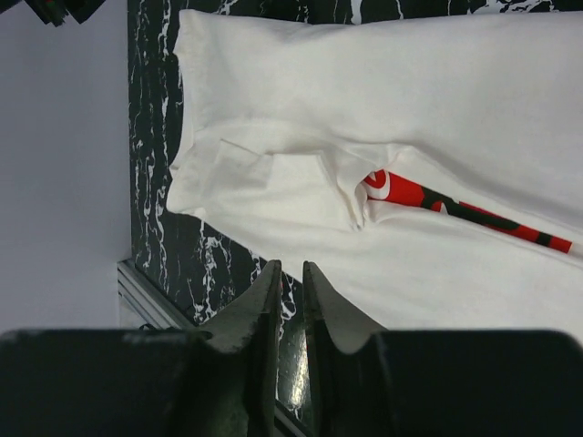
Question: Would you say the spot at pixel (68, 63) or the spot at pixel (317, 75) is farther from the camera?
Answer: The spot at pixel (68, 63)

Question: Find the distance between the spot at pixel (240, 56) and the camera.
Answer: 35 cm

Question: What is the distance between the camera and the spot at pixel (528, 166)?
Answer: 21 cm

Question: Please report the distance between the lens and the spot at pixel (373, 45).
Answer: 26 cm

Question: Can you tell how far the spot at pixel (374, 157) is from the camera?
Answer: 27 cm

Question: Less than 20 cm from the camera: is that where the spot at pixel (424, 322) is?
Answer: No

